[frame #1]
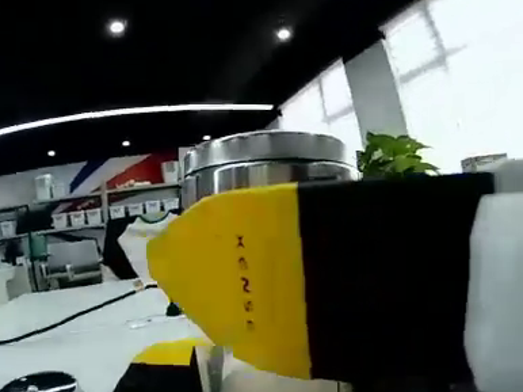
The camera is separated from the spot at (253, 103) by 4.2 m.
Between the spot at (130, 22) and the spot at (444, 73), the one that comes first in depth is the spot at (444, 73).
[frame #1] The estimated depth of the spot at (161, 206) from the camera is 4.9 m.
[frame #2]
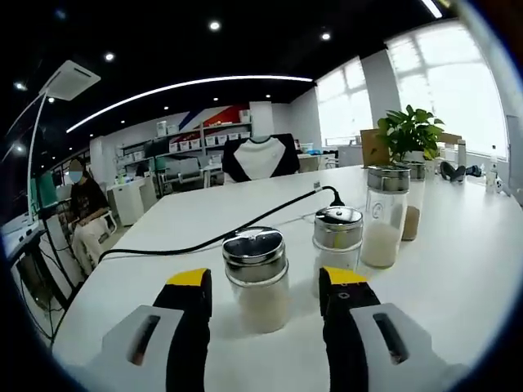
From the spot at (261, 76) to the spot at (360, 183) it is 3.5 m.
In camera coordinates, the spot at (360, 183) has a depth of 0.6 m.
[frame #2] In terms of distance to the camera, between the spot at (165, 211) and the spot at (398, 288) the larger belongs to the spot at (165, 211).
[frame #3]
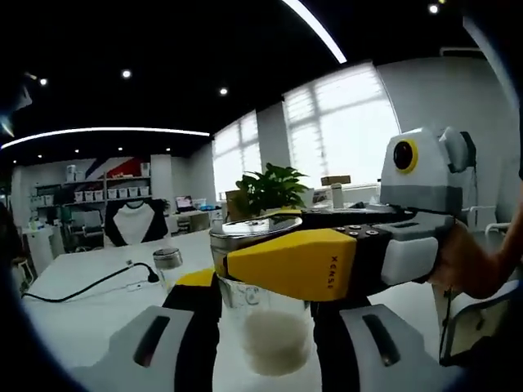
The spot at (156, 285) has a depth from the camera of 0.3 m.
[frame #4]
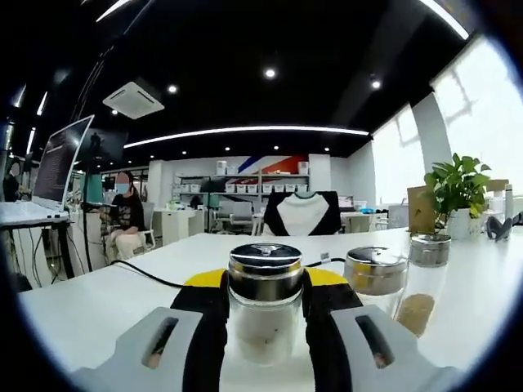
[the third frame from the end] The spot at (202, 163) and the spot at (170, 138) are 1.3 m apart.
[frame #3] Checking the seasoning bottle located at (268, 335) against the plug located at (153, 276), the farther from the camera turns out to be the plug.
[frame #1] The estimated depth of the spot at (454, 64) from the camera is 1.8 m.
